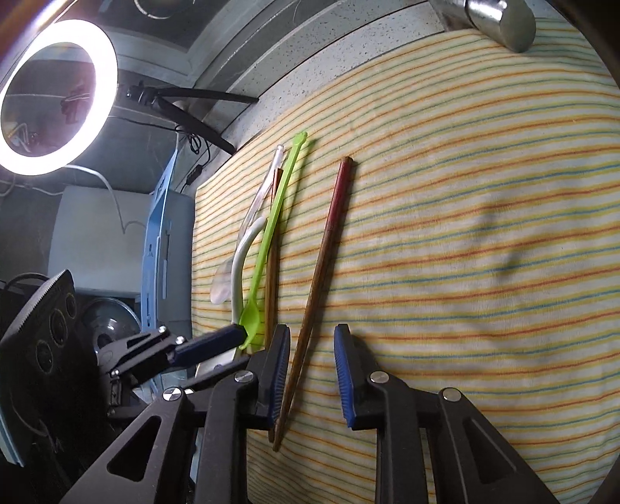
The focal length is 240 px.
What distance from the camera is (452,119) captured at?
0.298 feet

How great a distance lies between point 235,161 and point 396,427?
0.267 metres

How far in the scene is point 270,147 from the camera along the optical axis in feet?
0.647

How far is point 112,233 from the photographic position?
1.536 ft

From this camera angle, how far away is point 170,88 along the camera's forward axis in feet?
0.751

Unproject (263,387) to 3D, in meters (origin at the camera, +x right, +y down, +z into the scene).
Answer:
(-0.017, 0.041, 0.074)

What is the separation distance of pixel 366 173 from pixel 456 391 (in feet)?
0.385

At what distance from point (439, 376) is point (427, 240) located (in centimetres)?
6.3

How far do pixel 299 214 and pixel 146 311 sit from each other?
1.263ft

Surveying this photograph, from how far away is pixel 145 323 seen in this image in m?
0.361

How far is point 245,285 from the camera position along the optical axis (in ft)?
0.648

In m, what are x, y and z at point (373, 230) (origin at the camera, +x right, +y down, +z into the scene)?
(0.032, -0.020, 0.121)

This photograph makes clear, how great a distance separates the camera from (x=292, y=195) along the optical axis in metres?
0.169

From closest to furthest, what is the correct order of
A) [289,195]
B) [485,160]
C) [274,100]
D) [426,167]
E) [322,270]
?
[485,160]
[426,167]
[322,270]
[289,195]
[274,100]

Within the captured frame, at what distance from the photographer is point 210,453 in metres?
0.043

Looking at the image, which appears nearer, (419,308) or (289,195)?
(419,308)

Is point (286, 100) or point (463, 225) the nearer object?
point (463, 225)
